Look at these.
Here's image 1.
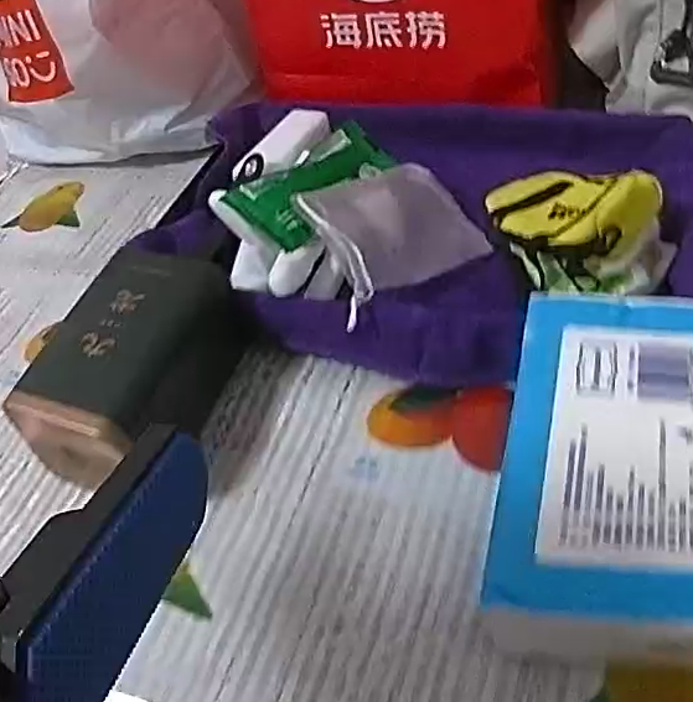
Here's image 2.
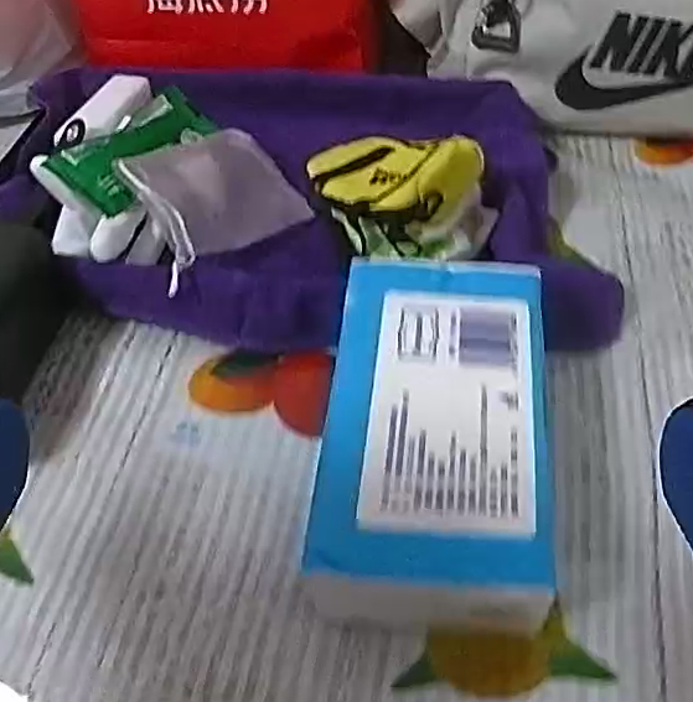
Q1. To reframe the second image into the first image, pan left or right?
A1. Left.

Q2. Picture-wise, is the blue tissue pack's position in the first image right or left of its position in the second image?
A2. Right.

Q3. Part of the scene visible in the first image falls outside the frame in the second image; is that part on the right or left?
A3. Left.

